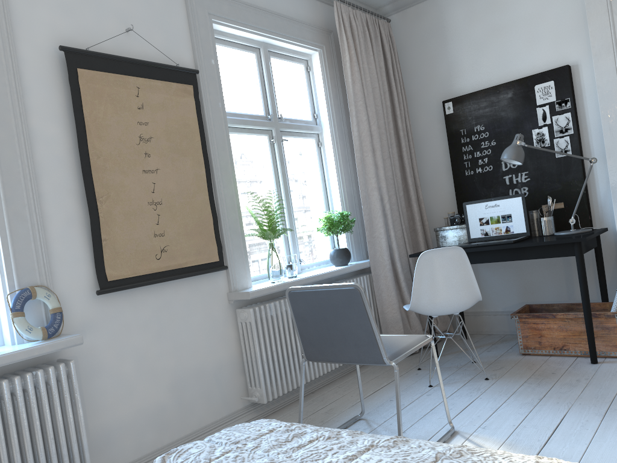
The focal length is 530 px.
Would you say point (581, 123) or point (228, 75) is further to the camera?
point (581, 123)

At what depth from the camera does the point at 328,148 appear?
158 inches

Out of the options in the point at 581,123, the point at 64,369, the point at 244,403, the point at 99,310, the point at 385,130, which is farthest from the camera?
the point at 385,130

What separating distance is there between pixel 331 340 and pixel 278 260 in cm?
100

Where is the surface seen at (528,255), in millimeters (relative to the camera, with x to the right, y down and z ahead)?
(1385, 88, 3360)

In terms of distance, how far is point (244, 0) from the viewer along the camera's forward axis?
3.43 meters

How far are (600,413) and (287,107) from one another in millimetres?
2687

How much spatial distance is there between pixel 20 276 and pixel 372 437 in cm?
173

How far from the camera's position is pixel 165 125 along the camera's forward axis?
9.17 ft

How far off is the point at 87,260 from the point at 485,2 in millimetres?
3434

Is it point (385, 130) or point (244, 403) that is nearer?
point (244, 403)

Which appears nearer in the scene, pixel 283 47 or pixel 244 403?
pixel 244 403

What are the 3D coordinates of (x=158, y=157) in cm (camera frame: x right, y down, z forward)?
(-77, -43, 275)

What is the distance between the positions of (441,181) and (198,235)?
92.2 inches

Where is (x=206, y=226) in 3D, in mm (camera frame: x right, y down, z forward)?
(-563, -82, 2944)

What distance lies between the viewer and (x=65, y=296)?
92.3 inches

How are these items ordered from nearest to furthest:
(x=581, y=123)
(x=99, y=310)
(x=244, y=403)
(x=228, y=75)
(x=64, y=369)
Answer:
(x=64, y=369), (x=99, y=310), (x=244, y=403), (x=228, y=75), (x=581, y=123)

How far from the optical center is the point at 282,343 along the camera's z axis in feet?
10.4

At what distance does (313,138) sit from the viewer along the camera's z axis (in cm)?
400

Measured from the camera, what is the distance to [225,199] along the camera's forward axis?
122 inches

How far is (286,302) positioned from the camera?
3226mm

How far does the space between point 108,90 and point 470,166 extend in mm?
2785

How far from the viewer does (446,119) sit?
429 cm
